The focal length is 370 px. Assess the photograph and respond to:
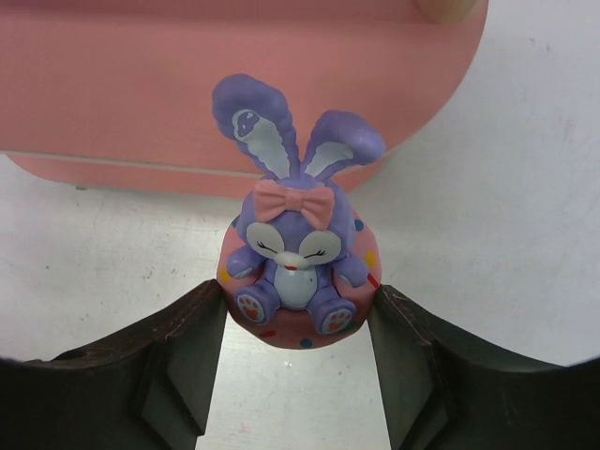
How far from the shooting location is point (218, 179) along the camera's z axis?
1.103 feet

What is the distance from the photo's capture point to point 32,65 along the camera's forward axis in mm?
171

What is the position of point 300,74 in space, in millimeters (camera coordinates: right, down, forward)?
(1, -66, 164)

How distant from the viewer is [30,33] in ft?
0.562

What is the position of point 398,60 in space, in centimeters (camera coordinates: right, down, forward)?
(4.5, -7.3, 16.3)

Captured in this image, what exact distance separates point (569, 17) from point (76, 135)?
0.438 m

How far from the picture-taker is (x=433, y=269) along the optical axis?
0.353m

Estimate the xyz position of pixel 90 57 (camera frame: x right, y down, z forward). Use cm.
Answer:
(-9.6, -7.7, 16.9)

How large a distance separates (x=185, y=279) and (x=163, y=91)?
23.5cm

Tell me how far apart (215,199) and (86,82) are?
201 millimetres

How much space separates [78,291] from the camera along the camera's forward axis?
0.370 m

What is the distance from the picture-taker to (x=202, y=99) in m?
0.166

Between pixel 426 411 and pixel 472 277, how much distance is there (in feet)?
0.998

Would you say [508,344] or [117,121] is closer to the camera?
[117,121]

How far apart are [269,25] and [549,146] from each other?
12.41 inches

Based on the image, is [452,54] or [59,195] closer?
[452,54]

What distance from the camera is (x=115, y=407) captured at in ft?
0.215

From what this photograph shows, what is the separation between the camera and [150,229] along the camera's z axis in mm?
368

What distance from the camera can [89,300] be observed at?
36.9 cm

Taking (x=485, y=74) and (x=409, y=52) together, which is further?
(x=485, y=74)

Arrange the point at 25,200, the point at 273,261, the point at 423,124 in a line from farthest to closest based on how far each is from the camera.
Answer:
the point at 25,200 → the point at 423,124 → the point at 273,261

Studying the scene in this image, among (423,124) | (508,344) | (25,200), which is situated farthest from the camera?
(25,200)

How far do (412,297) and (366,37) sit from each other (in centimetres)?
25.8
